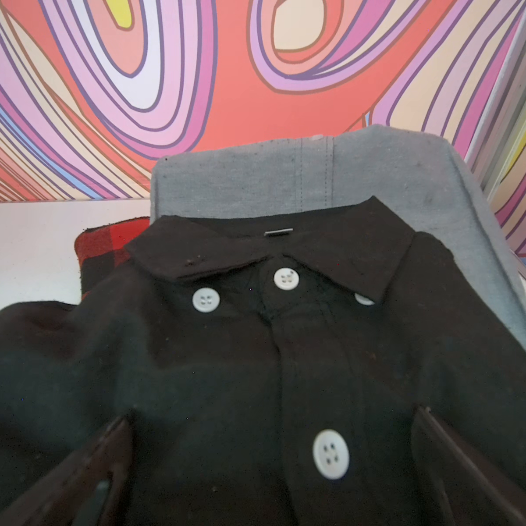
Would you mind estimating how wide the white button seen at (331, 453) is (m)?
Close to 0.011 meters.

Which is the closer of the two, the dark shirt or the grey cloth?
The dark shirt, by the look of it.

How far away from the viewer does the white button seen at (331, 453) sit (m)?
The white button seen at (331, 453) sits about 0.092 meters away.

